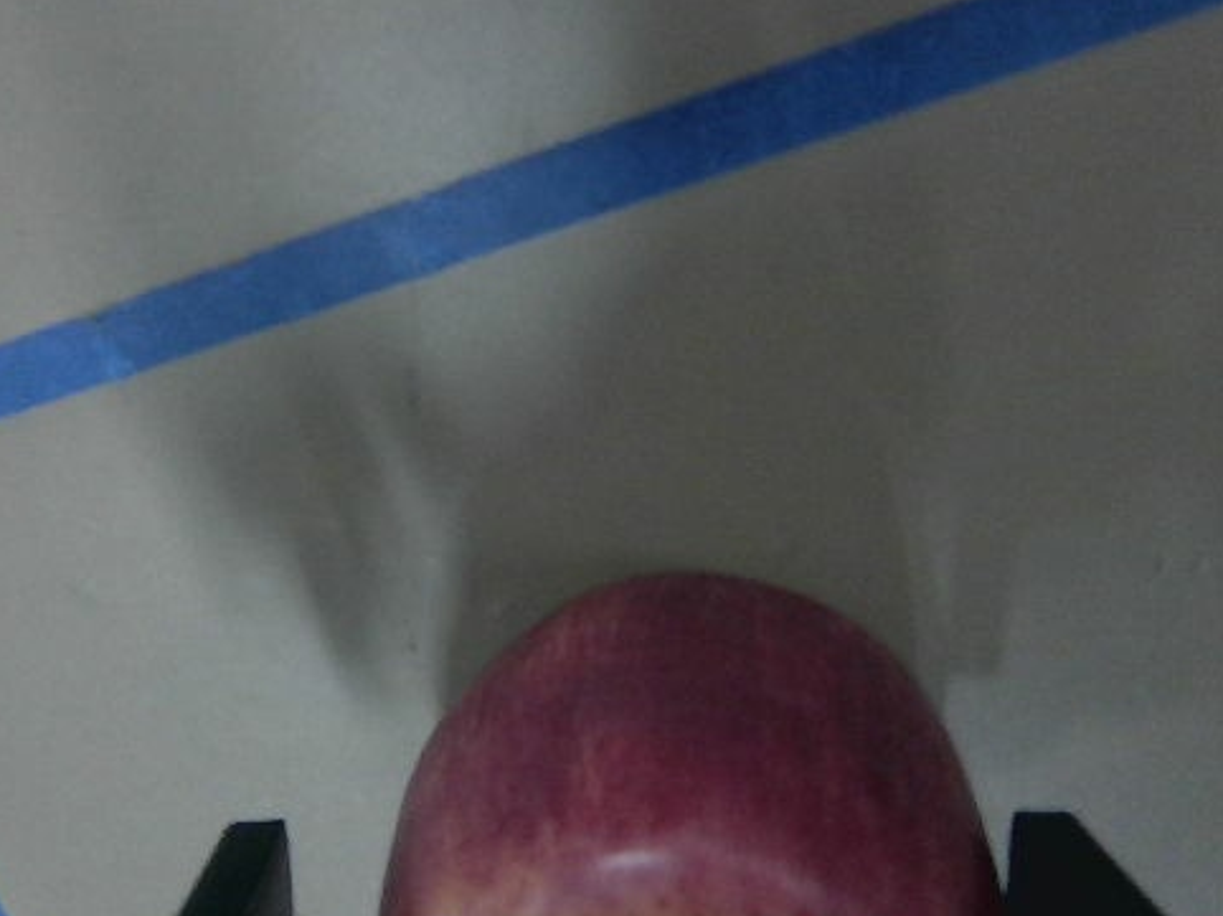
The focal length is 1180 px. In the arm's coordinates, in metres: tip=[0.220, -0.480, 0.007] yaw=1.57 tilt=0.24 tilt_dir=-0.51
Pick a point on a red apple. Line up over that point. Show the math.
Red apple: pixel (691, 810)
Spot straight below the gripper: (645, 780)
Error right in the picture ~ 0.006 m
Error up in the picture ~ 0.025 m (measured parallel to the ground, though from here the point appears below the landing spot)
Picture right, in the arm's axes = (cos(yaw), sin(yaw)) = (cos(1.57), sin(1.57)) = (0.001, 1.000)
Picture up, in the arm's axes = (-sin(yaw), cos(yaw)) = (-1.000, 0.001)
Move = error right * picture right + error up * picture up = 0.006 * (0.001, 1.000) + 0.025 * (-1.000, 0.001) = (-0.025, 0.006) m
New position = tip + move = (0.220, -0.480) + (-0.025, 0.006) = (0.195, -0.474) m
Distance to move = sqrt((-0.025)**2 + 0.006**2) = 0.026 m
Already lined up (within 0.02 m)? 0.026 >= 0.02, so no
